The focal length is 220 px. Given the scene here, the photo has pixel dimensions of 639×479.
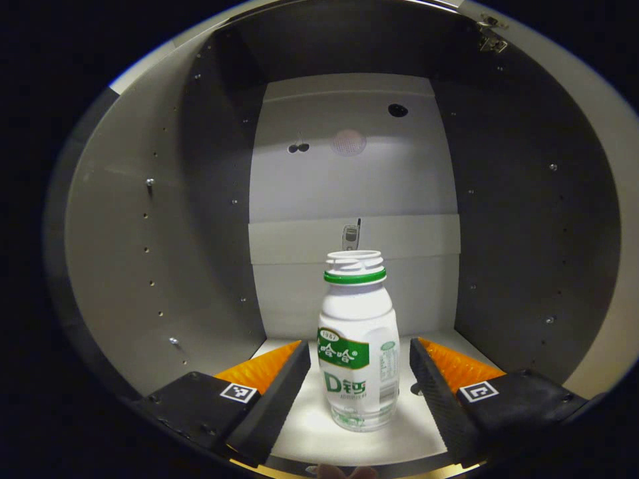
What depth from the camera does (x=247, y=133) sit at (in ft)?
1.07

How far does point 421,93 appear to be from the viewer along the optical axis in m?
0.31

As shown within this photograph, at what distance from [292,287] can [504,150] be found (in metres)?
0.39

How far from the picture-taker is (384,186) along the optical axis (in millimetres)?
330

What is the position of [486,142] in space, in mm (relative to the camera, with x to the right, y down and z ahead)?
(211, -151, 187)

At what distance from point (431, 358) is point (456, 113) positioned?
15.40 inches

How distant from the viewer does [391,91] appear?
32.0 cm

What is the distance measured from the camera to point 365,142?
0.33m

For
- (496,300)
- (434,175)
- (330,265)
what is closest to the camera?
(330,265)

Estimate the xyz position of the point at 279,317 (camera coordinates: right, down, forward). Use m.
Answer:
(-0.078, 0.158, 0.361)

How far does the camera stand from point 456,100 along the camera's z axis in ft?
0.74

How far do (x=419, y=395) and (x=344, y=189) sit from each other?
35.4 centimetres

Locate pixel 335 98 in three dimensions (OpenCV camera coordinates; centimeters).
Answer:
(1.6, -31.6, 33.6)

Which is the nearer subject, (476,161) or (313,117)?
(476,161)

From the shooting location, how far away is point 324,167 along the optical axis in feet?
1.12

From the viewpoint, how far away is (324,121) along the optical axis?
34.0cm

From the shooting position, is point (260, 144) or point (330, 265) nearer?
point (330, 265)

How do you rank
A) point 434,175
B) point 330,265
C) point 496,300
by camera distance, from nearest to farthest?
point 330,265
point 496,300
point 434,175

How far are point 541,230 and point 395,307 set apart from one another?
10.63 inches

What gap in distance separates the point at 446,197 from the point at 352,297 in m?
0.31

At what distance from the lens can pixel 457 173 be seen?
0.29 metres

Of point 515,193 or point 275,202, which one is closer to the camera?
point 515,193

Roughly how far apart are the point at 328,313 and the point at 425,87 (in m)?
0.52
